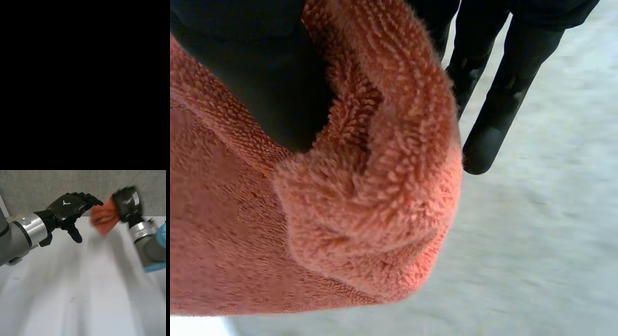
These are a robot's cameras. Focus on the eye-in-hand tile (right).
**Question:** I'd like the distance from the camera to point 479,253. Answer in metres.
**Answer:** approx. 0.495 metres

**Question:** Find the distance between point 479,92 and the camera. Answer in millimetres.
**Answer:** approx. 614 millimetres

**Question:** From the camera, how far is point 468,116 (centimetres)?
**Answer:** approx. 59.7 centimetres

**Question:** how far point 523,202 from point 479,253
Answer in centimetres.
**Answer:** approx. 13.0 centimetres

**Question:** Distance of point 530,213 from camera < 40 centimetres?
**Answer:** no

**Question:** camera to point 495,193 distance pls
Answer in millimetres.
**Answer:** approx. 533 millimetres

